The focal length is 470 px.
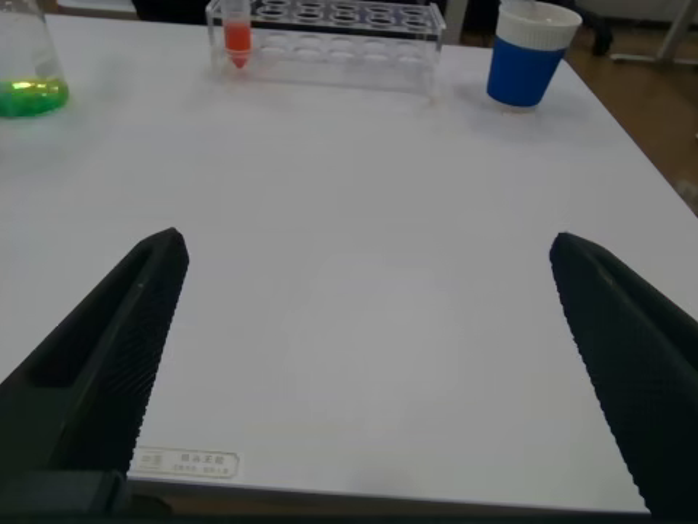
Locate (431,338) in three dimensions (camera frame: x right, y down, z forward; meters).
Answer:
(0.048, 0.045, 0.279)

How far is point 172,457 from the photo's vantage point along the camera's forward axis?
8.42 inches

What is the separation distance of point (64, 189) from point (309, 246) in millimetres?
193

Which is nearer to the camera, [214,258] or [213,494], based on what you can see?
[213,494]

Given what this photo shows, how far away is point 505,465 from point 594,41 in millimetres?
3222

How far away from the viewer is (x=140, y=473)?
0.207 meters

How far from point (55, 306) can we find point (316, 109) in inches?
12.05

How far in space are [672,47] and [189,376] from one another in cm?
333.4

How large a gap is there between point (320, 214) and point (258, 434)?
175 mm

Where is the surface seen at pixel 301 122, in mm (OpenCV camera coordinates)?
(-46, -133, 454)

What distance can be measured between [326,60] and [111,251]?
13.77 inches

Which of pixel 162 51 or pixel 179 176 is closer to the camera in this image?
pixel 179 176

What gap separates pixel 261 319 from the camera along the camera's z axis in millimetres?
278

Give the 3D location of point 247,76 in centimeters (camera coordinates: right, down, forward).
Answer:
(-11.1, -20.4, 51.8)

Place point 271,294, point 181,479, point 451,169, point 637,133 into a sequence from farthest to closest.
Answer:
1. point 637,133
2. point 451,169
3. point 271,294
4. point 181,479

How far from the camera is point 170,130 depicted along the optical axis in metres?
0.425

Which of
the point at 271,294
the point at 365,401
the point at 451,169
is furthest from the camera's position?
the point at 451,169

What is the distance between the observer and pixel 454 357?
0.271 m

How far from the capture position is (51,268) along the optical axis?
11.49 inches

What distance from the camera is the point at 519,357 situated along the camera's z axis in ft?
0.902

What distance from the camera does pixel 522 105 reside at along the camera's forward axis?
507mm

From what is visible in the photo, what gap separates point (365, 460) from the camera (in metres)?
0.223

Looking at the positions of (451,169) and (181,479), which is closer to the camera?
(181,479)
